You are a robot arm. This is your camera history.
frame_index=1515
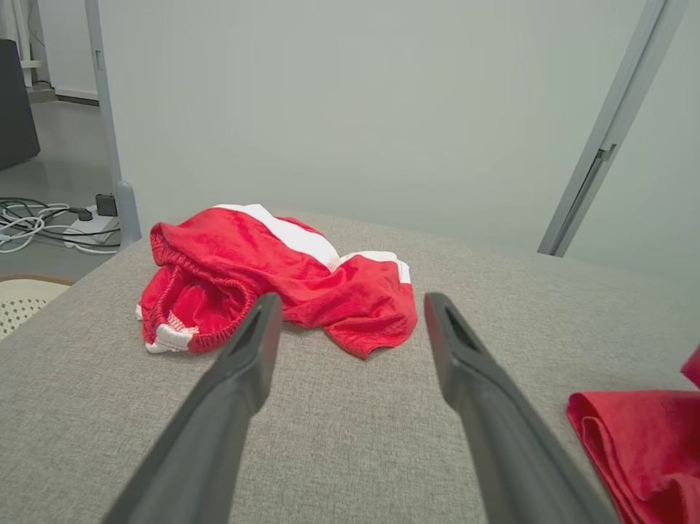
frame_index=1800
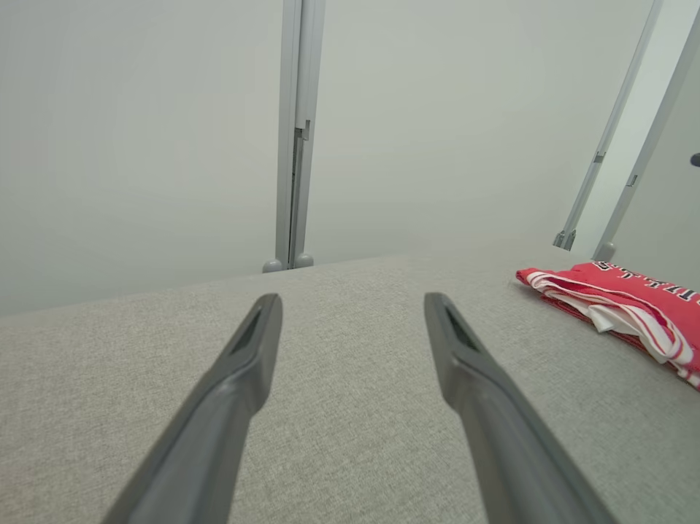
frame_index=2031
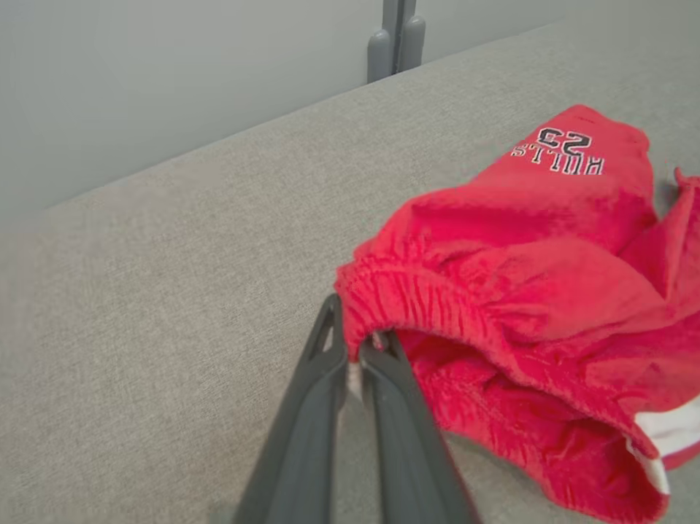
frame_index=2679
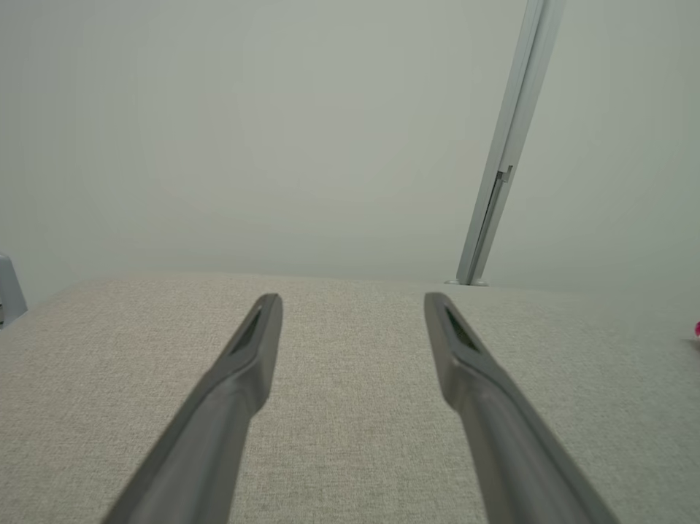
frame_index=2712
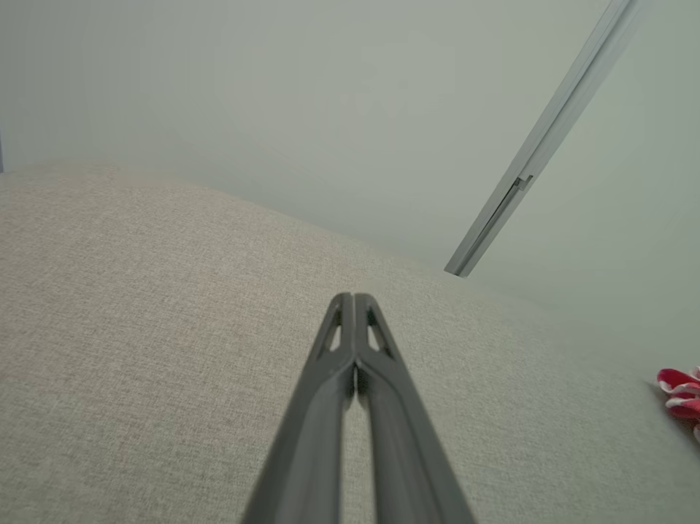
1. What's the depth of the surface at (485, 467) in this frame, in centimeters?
That's 23.2 cm.
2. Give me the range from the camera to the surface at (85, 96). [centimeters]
Somewhere near 64.0 cm.
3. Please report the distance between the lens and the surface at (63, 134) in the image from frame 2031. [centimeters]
Around 48.0 cm.
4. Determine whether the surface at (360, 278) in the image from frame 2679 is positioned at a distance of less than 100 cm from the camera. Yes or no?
Yes
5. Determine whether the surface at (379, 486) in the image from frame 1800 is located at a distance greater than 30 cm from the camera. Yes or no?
No
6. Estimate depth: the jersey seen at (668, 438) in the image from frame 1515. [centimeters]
It's about 20.9 cm away.
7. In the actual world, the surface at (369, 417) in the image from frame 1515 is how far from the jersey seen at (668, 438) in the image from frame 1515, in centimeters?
About 18.3 cm, straight-line.
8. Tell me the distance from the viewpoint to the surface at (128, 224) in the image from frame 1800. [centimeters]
About 54.8 cm from the camera.
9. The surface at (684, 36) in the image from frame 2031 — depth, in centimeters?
It's 36.0 cm away.
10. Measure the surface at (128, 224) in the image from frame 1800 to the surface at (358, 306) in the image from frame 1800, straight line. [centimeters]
Just about 41.2 cm.
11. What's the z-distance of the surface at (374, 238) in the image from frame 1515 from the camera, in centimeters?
44.9 cm.
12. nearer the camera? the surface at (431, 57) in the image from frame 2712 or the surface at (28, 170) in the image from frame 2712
The closer one is the surface at (28, 170) in the image from frame 2712.
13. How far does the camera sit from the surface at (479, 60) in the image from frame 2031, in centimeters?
I'd say 35.6 cm.
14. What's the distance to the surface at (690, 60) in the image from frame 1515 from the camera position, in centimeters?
Maybe 58.5 cm.
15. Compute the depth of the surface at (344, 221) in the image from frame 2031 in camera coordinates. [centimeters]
25.9 cm or so.
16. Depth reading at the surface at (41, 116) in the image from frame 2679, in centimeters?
The camera is 61.3 cm from the surface at (41, 116) in the image from frame 2679.
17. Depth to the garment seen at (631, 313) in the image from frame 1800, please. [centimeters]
Somewhere near 32.8 cm.
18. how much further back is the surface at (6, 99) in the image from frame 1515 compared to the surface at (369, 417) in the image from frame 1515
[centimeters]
107.0 cm.
